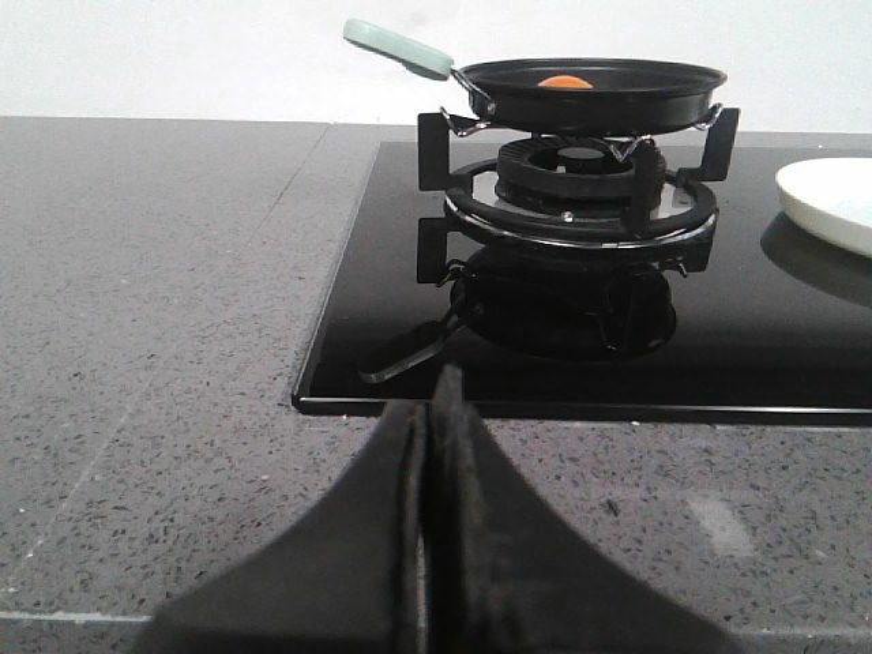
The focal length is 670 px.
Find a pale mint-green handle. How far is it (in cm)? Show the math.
Location: (428, 61)
Edges: (345, 26), (450, 71)
Size in the image = sqrt((450 - 345)^2 + (71 - 26)^2) = 114 px
Physical size: about 6.2 cm
Distance from the camera = focal length * physical size / size in the image = 670 * 6.2 / 114 = 36.4 cm
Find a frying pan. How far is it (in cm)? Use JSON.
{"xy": [641, 96], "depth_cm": 35.5}
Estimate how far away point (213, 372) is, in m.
0.272
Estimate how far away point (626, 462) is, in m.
0.226
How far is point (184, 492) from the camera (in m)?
0.210
